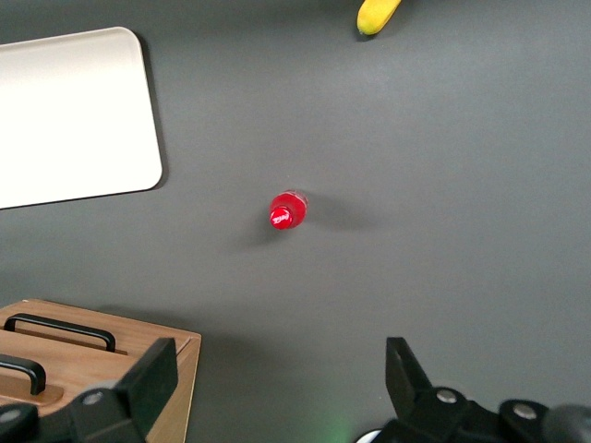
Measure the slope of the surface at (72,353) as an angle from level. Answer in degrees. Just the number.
86
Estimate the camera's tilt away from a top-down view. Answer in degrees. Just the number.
8
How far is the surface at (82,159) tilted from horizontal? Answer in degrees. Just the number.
0
